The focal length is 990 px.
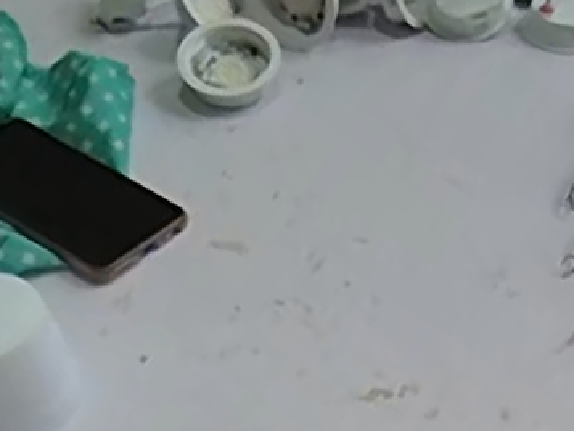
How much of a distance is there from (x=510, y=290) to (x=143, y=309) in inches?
8.40

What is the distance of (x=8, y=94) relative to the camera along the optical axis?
2.378ft

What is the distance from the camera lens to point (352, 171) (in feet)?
2.196

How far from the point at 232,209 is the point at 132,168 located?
7.8 centimetres

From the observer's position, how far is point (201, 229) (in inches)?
25.39

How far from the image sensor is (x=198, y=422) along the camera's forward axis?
523 millimetres

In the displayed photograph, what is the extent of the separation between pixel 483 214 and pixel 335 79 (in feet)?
0.596

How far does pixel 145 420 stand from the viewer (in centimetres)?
52.6

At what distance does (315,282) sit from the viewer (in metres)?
0.595

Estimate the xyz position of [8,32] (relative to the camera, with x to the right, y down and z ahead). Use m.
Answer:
(-0.196, -0.129, 0.765)

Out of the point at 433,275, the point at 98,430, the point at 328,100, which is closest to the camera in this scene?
the point at 98,430

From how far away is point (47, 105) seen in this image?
742 mm

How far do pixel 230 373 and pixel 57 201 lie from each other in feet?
0.709

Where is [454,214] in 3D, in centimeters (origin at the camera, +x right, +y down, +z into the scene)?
(10.7, -0.1, 63.2)

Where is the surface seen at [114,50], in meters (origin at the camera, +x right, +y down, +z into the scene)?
(-0.129, -0.126, 0.808)

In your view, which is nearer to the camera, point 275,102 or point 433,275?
point 433,275

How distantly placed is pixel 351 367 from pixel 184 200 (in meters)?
0.182

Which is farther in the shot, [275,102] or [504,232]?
[275,102]

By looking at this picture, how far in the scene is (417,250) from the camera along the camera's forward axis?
23.91 inches

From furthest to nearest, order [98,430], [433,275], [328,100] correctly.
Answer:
[328,100], [433,275], [98,430]

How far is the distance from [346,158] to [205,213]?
0.337 feet

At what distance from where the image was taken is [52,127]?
729 millimetres

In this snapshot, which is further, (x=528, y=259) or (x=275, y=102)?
(x=275, y=102)
